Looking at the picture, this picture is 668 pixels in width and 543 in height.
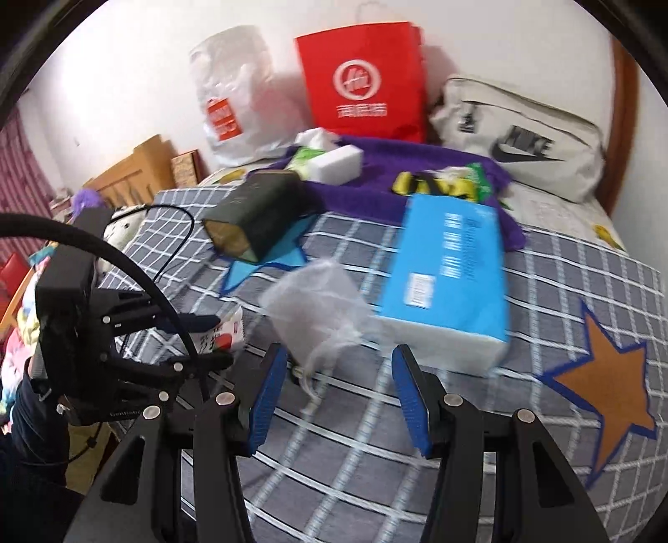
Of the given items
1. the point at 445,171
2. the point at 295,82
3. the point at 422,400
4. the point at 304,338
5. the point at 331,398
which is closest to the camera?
the point at 422,400

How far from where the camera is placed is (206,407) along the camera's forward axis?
0.068m

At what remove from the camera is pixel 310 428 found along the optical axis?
16.4 cm

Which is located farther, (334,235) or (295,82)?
(295,82)

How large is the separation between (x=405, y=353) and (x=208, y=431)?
84mm

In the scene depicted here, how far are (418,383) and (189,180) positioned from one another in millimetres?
1029

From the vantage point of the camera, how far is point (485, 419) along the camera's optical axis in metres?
0.068

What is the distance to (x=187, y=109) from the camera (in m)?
0.627

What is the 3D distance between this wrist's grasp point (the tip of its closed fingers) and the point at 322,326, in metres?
0.091

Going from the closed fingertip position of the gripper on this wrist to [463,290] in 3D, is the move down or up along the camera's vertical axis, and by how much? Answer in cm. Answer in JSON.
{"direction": "up", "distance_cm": 3.3}

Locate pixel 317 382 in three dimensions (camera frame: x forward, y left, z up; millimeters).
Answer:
(187, 17, -76)

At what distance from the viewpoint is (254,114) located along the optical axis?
0.409m

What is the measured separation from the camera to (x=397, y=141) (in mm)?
411

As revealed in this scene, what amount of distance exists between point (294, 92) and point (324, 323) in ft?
1.986

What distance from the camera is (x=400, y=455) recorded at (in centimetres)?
14.1

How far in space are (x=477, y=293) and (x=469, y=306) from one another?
0.042ft

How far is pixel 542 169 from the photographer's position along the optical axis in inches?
11.91

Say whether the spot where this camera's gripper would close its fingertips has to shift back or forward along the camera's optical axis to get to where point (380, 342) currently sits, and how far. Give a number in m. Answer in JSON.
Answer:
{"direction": "forward", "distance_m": 0.048}

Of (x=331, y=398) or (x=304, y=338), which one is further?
(x=304, y=338)

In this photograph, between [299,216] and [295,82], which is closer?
[299,216]

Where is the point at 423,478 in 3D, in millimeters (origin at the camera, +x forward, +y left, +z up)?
(123, -54, -124)

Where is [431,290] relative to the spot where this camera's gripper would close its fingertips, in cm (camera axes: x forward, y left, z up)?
(2.8, -5.8, 3.2)

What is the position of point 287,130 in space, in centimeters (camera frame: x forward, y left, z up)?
(46.8, 11.1, 32.5)

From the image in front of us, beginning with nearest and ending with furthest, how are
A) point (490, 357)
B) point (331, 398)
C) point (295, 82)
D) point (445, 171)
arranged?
point (490, 357), point (331, 398), point (445, 171), point (295, 82)

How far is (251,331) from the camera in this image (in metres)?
0.226

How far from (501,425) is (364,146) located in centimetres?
48.9

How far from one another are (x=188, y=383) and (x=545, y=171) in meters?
0.578
